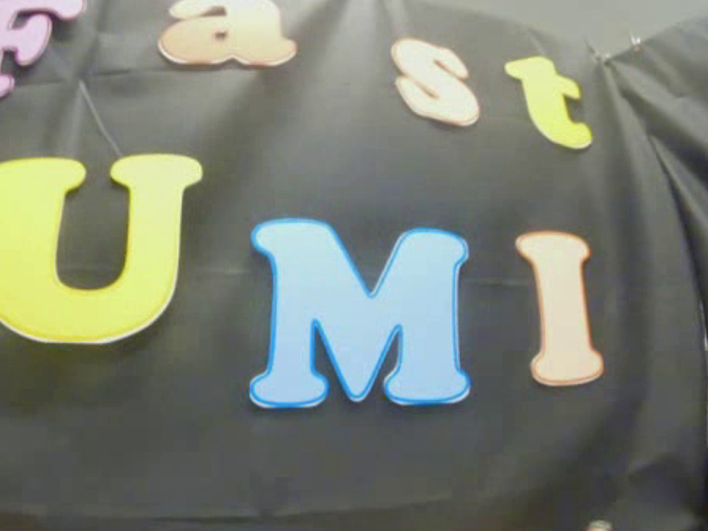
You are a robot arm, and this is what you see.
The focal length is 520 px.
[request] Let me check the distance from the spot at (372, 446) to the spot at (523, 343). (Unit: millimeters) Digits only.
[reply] 371
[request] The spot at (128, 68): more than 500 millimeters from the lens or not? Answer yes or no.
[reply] yes
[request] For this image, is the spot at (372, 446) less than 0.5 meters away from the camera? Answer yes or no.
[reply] no
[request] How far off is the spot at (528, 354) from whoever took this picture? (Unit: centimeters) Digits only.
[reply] 91.4
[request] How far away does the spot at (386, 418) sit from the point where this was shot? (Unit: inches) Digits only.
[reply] 30.5
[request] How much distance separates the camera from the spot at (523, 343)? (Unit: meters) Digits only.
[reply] 0.917
